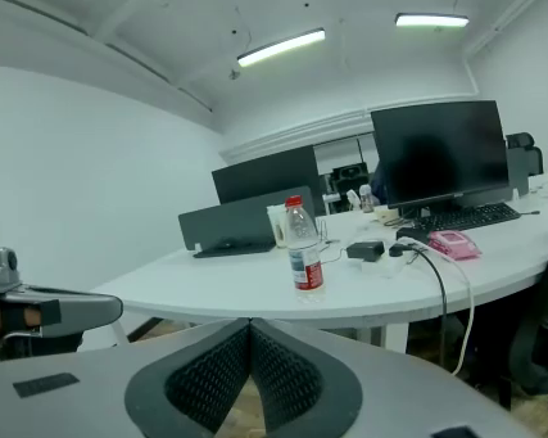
If you stretched a string from pixel 379,307 straight to pixel 386,152, how long would it be? Roughly is fine. Tell me briefly.

Roughly 559 millimeters.

Compute the depth of pixel 385,321 in camera coordinates. Roughly is fine. Tell me briefly.

It's roughly 349 millimeters from the lens.

Tell me if pixel 107,338 is farther away than pixel 379,307.

yes

Who's closer to the camera, pixel 356,170 or pixel 153,236? Tell me briefly.

Going with pixel 153,236.

Depth reading at pixel 386,152? Roughly is fine. Tell me briefly.

The depth is 652 millimeters.

Range to pixel 143,258? Roughly is fine. Tell me briefly.

It's roughly 1653 millimeters from the lens.

